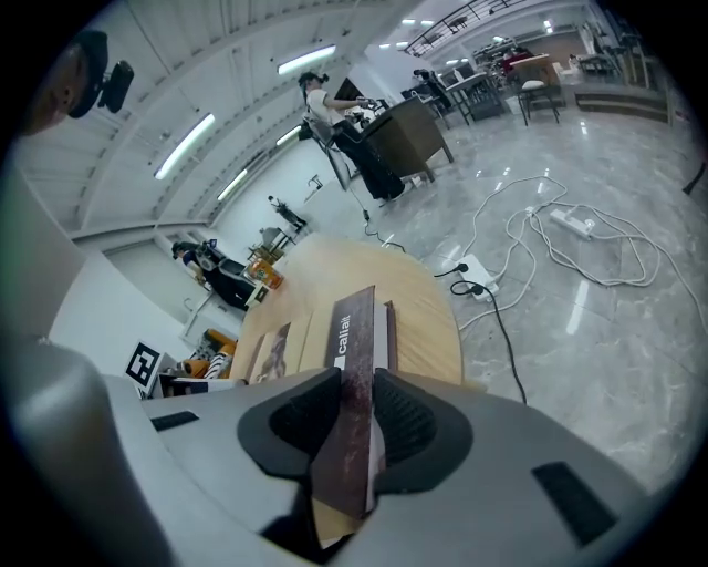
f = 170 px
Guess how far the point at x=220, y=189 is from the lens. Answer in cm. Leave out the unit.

376.8

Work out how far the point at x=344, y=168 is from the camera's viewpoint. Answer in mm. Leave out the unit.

1390

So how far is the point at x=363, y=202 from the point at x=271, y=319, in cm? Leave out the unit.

253.9

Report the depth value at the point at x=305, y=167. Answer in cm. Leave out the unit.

466.4

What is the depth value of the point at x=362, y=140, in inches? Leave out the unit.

51.6

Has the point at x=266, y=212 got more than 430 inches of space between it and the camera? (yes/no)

No

